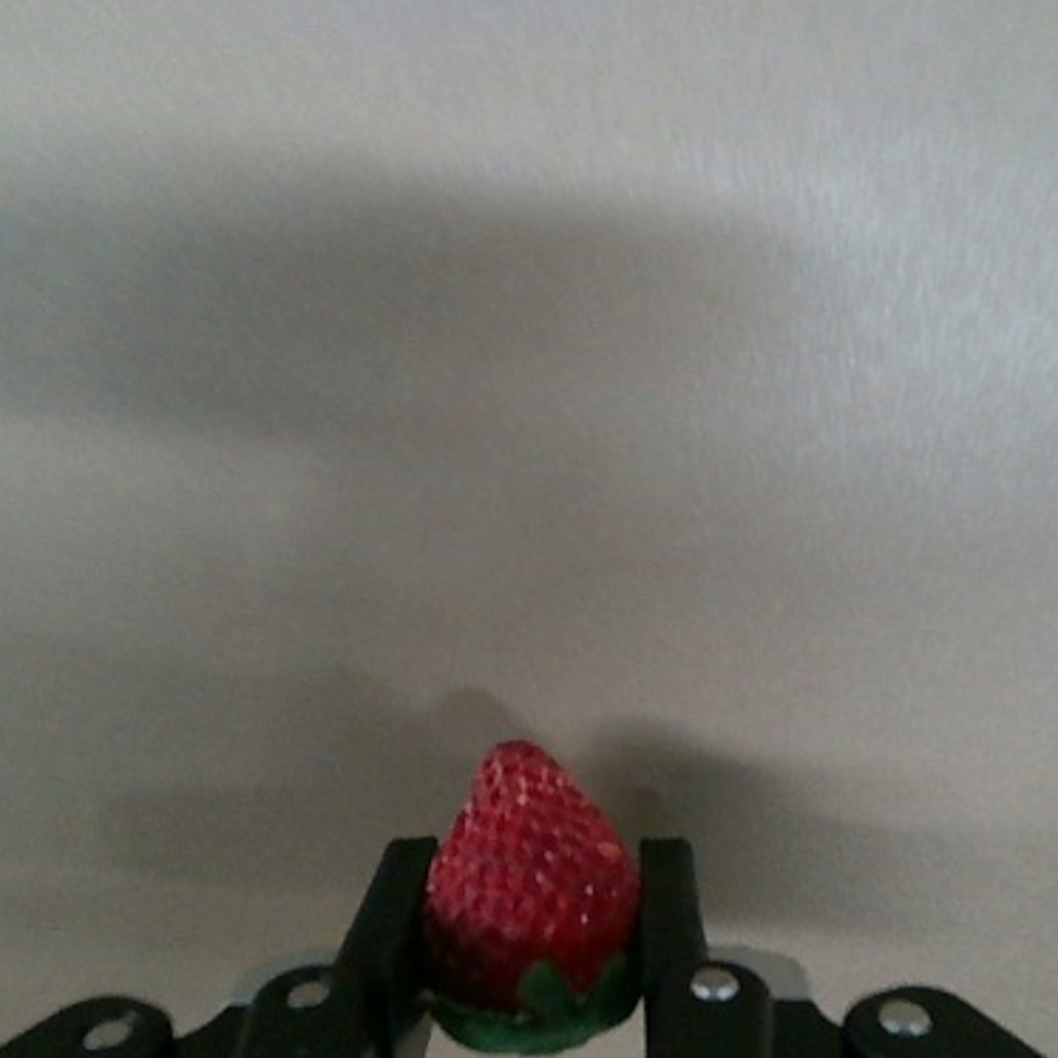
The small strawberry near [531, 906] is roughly 1 inch across.
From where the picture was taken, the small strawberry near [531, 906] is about 5 inches away.
